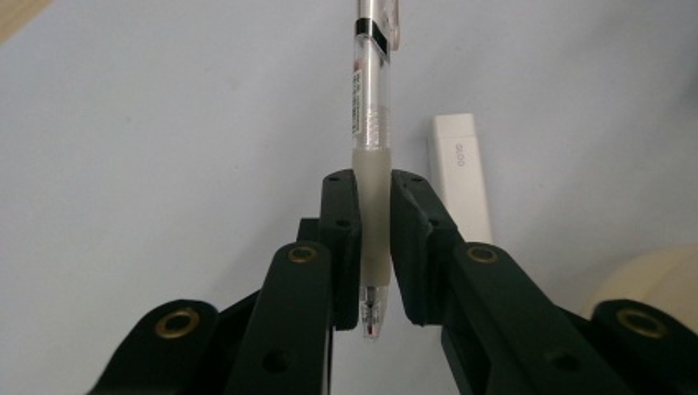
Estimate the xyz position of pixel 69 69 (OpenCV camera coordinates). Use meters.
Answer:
(-0.170, -0.078, 0.216)

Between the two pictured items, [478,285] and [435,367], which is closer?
[478,285]

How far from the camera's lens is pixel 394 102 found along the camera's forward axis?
0.625 feet

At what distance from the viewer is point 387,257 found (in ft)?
0.314

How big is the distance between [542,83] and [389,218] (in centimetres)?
14.3

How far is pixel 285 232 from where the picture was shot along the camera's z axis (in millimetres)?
176

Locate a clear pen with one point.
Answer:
(367, 107)

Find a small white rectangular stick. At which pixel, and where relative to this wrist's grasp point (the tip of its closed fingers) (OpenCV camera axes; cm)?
(461,176), offset (3.9, -1.6, 4.1)

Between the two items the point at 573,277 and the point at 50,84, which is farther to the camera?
the point at 50,84

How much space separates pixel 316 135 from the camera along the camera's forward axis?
189mm

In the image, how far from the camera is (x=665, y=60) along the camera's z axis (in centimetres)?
18.4

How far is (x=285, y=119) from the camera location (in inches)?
7.61

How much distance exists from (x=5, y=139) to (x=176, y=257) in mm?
133

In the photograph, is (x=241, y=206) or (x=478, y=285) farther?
(x=241, y=206)

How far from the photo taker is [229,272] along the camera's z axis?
0.172 m

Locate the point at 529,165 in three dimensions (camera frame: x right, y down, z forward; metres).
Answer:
(0.088, -0.016, 0.175)

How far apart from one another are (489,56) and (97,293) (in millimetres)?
236

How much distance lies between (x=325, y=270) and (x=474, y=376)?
1.31 inches

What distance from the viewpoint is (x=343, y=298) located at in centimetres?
7.9
